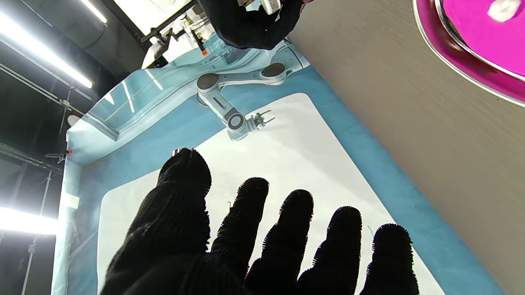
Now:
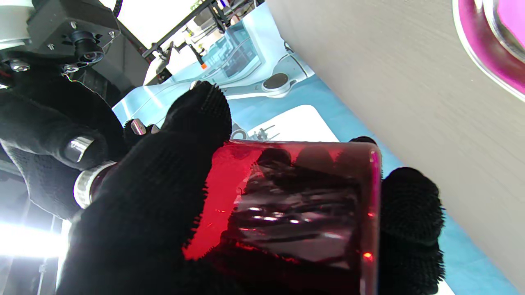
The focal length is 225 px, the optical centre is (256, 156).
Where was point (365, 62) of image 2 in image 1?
[353, 50]
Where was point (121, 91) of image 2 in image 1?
[115, 76]
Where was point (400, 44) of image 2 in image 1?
[380, 33]
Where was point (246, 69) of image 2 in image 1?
[245, 58]
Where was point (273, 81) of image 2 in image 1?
[271, 70]
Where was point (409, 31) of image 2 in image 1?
[386, 22]
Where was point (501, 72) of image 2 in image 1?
[444, 50]
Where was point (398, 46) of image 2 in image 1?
[378, 35]
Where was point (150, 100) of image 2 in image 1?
[151, 82]
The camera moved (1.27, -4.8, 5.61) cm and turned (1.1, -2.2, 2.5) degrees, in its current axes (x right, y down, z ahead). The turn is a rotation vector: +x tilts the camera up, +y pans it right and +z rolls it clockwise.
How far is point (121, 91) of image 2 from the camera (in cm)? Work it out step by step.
Match in image 1: (115, 76)
Lens distortion: small
With the camera's turn undone = (115, 76) rotated by (-1.1, 2.2, -2.5) degrees = (124, 88)
Parallax in x = 124 - 121 = 3 px, too small to triangulate
Depth by eye ≈ 426.0 cm
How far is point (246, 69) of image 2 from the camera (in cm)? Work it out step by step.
Match in image 1: (245, 58)
Lens distortion: small
With the camera's turn undone = (245, 58) rotated by (-1.1, 2.2, -2.5) degrees = (250, 64)
Parallax in y = 64 - 69 = -5 px, too small to triangulate
Depth by eye ≈ 90.1 cm
